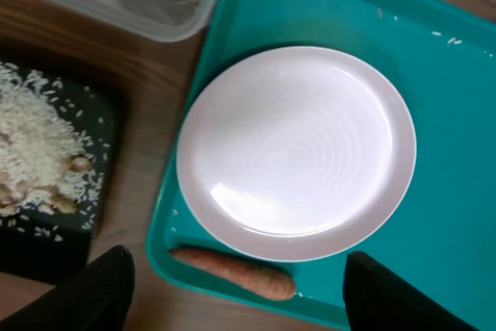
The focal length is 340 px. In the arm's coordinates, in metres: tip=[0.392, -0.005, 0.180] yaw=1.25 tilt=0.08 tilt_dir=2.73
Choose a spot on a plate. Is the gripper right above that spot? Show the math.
Plate: at (297, 145)
Where the gripper would land: (237, 105)
Error right in the picture ≈ 0.049 m
Error up in the picture ≈ -0.034 m
Picture right, in the arm's axes = (cos(yaw), sin(yaw)) = (cos(1.25), sin(1.25)) = (0.315, 0.949)
Picture up, in the arm's axes = (-sin(yaw), cos(yaw)) = (-0.949, 0.315)
Move = error right · picture right + error up · picture up = 0.049 · (0.315, 0.949) + (-0.034) · (-0.949, 0.315) = (0.048, 0.036) m
Target = tip + move = (0.392, -0.005) + (0.048, 0.036) = (0.440, 0.031) m
Length of the move = √(0.048² + 0.036²) = 0.060 m
Lined up (within 0.02 m)? 0.060 ≥ 0.02, so no
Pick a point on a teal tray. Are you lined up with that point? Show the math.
Teal tray: at (473, 240)
Where the gripper would land: (237, 105)
Error right in the picture ≈ 0.225 m
Error up in the picture ≈ -0.132 m
Picture right, in the arm's axes = (cos(yaw), sin(yaw)) = (cos(1.25), sin(1.25)) = (0.315, 0.949)
Picture up, in the arm's axes = (-sin(yaw), cos(yaw)) = (-0.949, 0.315)
Move = error right · picture right + error up · picture up = 0.225 · (0.315, 0.949) + (-0.132) · (-0.949, 0.315) = (0.196, 0.172) m
Target = tip + move = (0.392, -0.005) + (0.196, 0.172) = (0.588, 0.167) m
Length of the move = √(0.196² + 0.172²) = 0.261 m
Lined up (within 0.02 m)? 0.261 ≥ 0.02, so no
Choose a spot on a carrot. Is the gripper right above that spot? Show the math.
Carrot: at (261, 279)
Where the gripper would land: (237, 105)
Error right in the picture ≈ 0.024 m
Error up in the picture ≈ -0.165 m
Picture right, in the arm's axes = (cos(yaw), sin(yaw)) = (cos(1.25), sin(1.25)) = (0.315, 0.949)
Picture up, in the arm's axes = (-sin(yaw), cos(yaw)) = (-0.949, 0.315)
Move = error right · picture right + error up · picture up = 0.024 · (0.315, 0.949) + (-0.165) · (-0.949, 0.315) = (0.164, -0.029) m
Target = tip + move = (0.392, -0.005) + (0.164, -0.029) = (0.556, -0.034) m
Length of the move = √(0.164² + (-0.029)²) = 0.167 m
Lined up (within 0.02 m)? 0.167 ≥ 0.02, so no
